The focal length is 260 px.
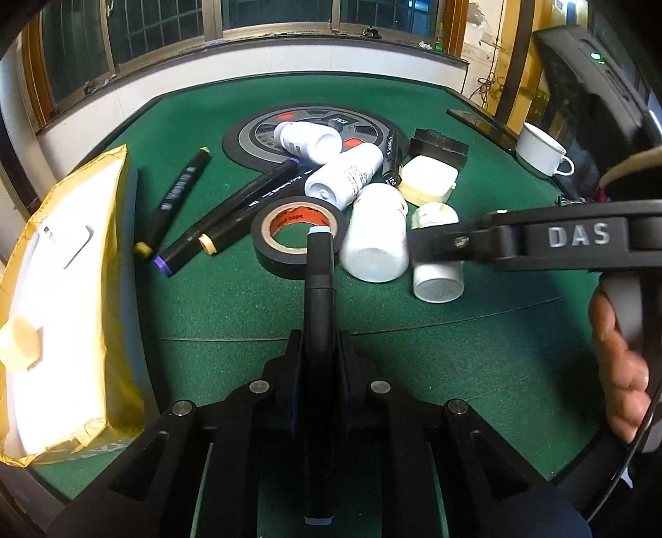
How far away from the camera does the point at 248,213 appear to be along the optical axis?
0.16 m

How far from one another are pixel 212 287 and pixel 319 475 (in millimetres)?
116

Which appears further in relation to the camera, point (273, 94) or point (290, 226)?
point (273, 94)

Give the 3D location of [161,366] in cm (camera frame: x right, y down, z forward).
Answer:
(-8.5, 5.1, 11.2)

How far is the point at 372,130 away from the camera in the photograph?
0.904 ft

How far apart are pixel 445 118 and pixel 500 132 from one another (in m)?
0.14

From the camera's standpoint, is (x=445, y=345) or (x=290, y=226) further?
(x=290, y=226)

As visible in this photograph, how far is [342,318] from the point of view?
0.438 ft

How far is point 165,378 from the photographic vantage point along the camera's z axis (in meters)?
0.11

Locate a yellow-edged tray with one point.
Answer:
(104, 232)

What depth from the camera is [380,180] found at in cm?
18.6

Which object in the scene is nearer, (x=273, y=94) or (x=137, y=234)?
(x=137, y=234)

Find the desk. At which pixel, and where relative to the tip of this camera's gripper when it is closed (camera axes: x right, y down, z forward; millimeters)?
(232, 315), offset (-47, -12, 3)

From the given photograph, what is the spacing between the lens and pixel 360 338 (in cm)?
12.7

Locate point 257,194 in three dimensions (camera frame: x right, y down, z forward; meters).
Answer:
(-0.044, -0.057, 0.174)

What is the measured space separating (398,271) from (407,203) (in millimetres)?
82

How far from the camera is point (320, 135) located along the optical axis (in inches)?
6.87

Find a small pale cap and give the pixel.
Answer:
(19, 342)

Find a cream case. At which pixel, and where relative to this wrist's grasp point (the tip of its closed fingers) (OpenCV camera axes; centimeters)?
(430, 180), offset (9.0, -10.9, 5.1)

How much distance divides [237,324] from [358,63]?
1.35 metres

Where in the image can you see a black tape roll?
(290, 236)

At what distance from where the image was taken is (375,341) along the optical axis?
4.99 inches
